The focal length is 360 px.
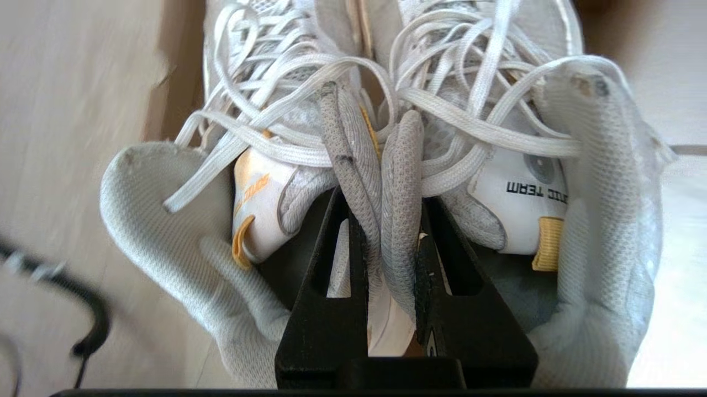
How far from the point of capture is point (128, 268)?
0.512m

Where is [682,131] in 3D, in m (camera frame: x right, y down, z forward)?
(0.263, -0.055, 0.282)

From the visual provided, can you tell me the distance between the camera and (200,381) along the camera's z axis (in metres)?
0.492

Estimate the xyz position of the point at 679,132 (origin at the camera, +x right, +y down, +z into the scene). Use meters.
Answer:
(0.261, -0.055, 0.283)

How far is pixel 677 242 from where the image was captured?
29.7cm

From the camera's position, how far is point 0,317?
24.64 inches

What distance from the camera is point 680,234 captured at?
295mm

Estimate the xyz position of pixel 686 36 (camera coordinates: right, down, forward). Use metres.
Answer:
(0.255, -0.126, 0.271)

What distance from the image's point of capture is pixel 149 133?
0.454 m

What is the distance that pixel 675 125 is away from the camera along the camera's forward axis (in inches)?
11.15

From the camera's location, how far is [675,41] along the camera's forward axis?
0.898ft

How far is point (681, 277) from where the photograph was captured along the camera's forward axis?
29.9 centimetres
